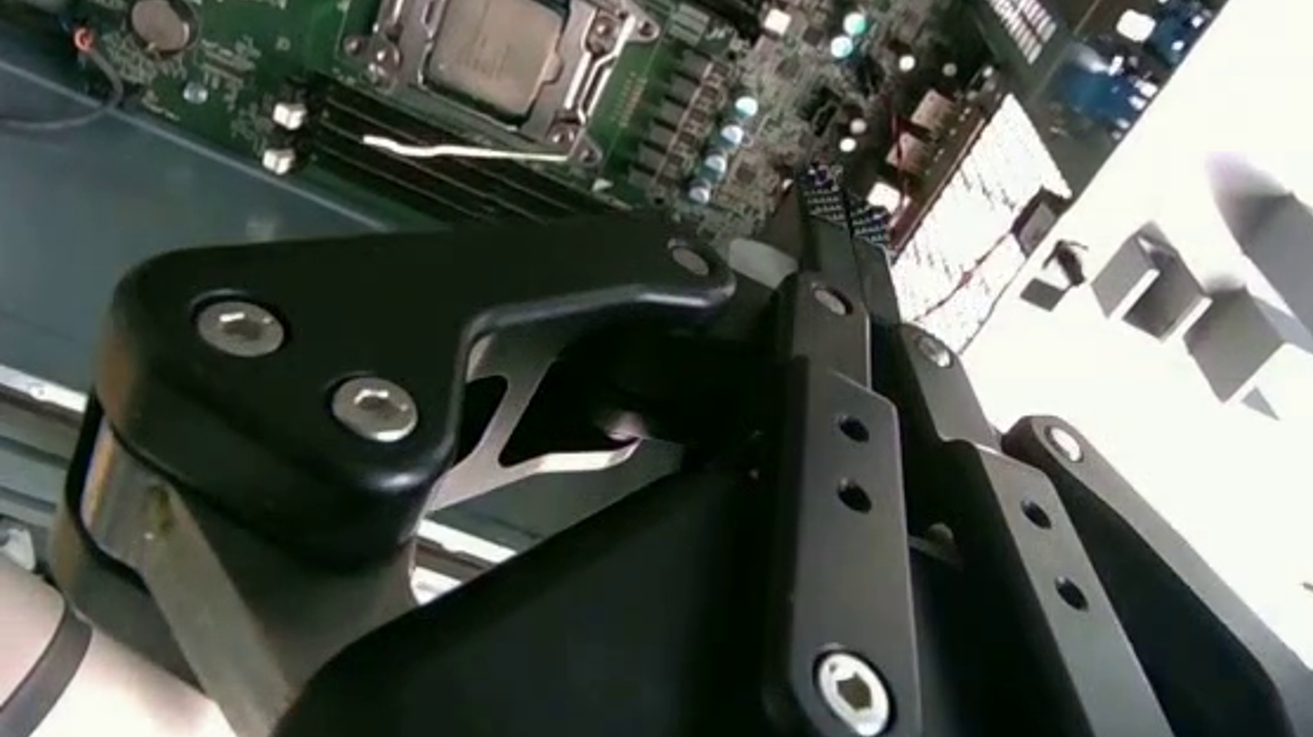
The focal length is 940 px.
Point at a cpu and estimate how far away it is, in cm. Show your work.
Position in the image: (501, 31)
Edge pixels: (444, 16), (553, 67)
Size in the image = sqrt((553 - 444)^2 + (67 - 16)^2) = 120 px
Real size ≈ 4.2 cm
Depth = focal length * real size / size in the image = 940 * 4.2 / 120 = 32.9 cm
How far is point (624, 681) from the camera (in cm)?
6.4
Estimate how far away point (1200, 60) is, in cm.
18.9
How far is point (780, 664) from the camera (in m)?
0.062
